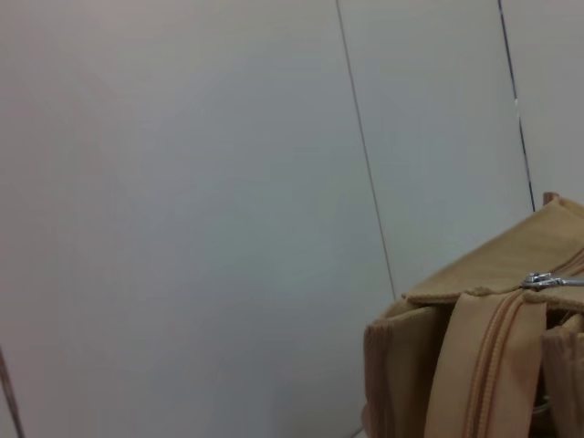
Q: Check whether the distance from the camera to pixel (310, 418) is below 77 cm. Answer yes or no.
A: Yes.
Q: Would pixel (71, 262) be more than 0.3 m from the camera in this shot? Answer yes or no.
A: Yes.
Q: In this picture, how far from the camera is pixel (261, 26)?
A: Roughly 51.9 cm from the viewpoint.
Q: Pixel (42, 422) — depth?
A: Its depth is about 37.2 cm.
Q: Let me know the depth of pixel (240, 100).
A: It's about 49.8 cm away.
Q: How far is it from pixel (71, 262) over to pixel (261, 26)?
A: Approximately 27.7 cm.
